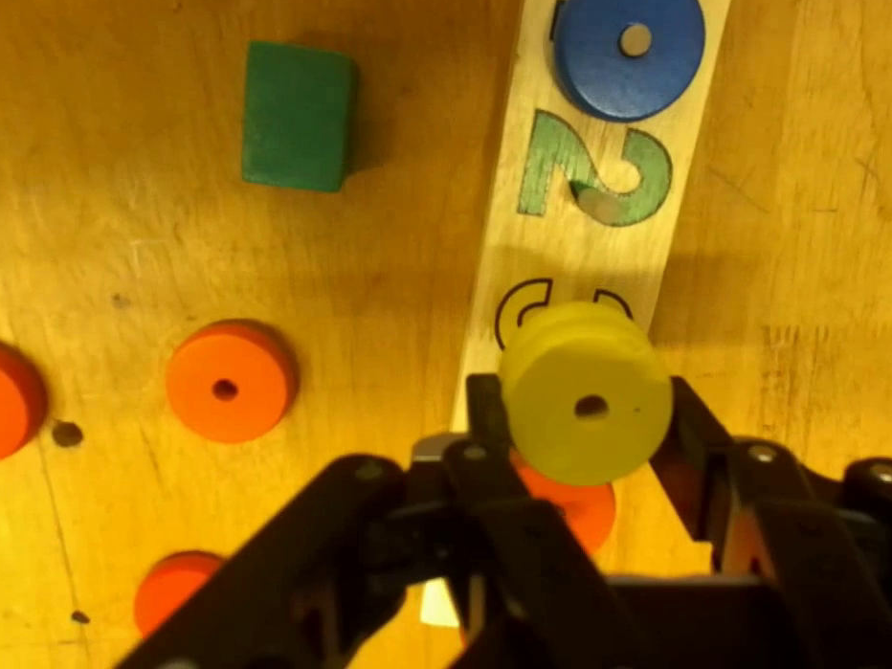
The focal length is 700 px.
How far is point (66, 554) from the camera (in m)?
0.234
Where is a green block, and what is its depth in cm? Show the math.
Pixel: (298, 77)
Endpoints: (289, 186), (304, 48)
Size in the image = √((304 - 289)² + (186 - 48)²) = 139 px
True size ≈ 3.1 cm
Distance = focal length · true size / size in the image = 700 · 3.1 / 139 = 15.6 cm
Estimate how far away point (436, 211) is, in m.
0.205
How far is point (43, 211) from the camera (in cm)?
19.8
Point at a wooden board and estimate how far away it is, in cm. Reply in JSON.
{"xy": [858, 316], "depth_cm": 22.4}
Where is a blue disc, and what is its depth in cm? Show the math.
Pixel: (621, 86)
Endpoints: (553, 51), (702, 51)
Size in the image = 702 - 553 = 149 px
True size ≈ 3.4 cm
Distance = focal length · true size / size in the image = 700 · 3.4 / 149 = 16.0 cm
